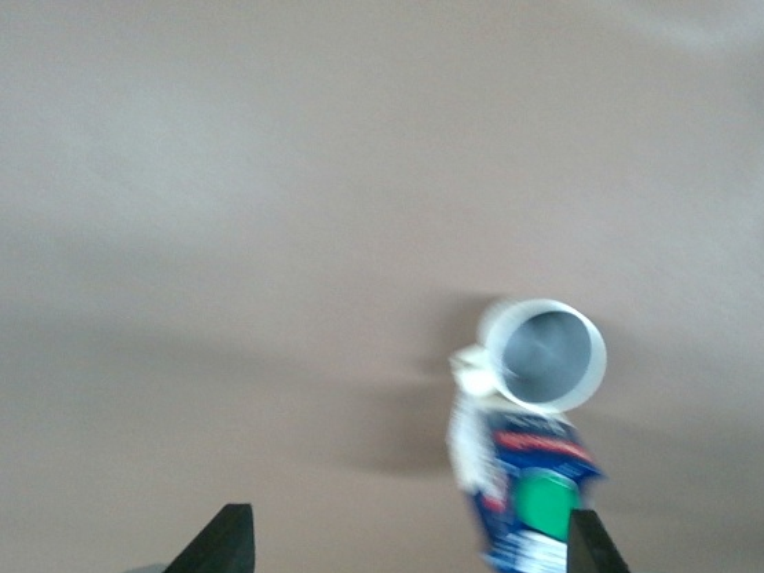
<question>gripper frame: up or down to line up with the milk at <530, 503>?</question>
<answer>down</answer>
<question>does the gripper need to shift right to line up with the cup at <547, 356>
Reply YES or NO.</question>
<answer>YES</answer>
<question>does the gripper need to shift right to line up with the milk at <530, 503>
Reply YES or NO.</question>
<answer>YES</answer>
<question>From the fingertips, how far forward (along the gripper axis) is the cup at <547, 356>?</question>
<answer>around 33.9 centimetres</answer>
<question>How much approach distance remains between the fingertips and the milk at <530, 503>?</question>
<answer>around 15.8 centimetres</answer>
